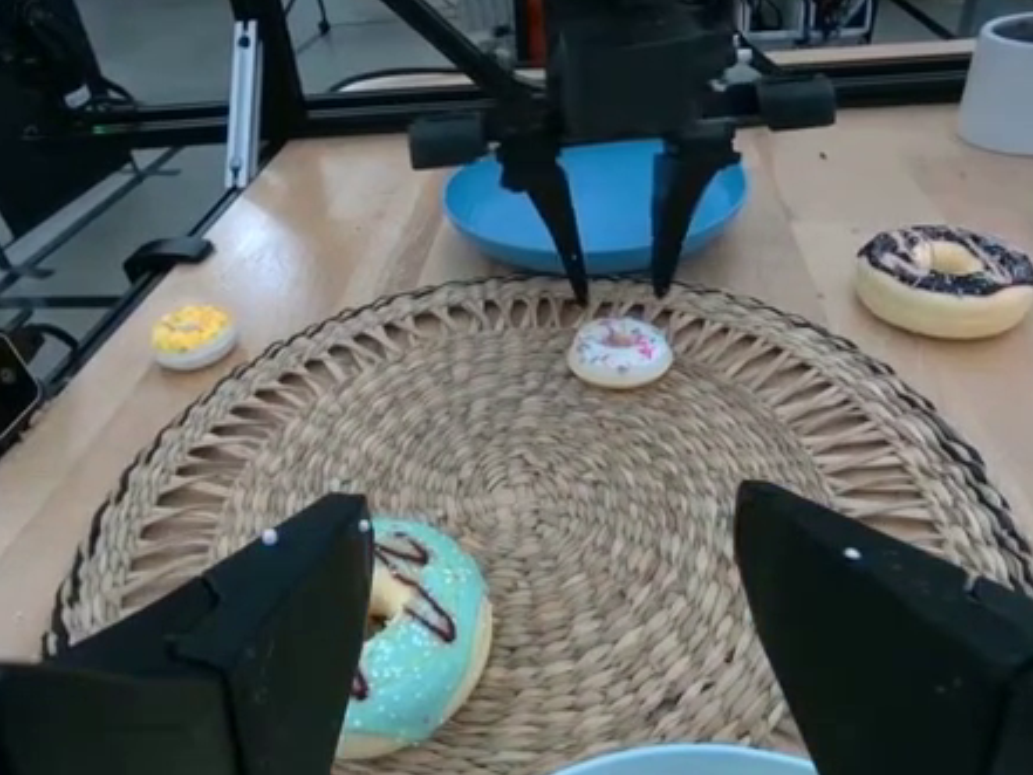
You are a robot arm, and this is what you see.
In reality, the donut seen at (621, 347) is 5 centimetres wide.
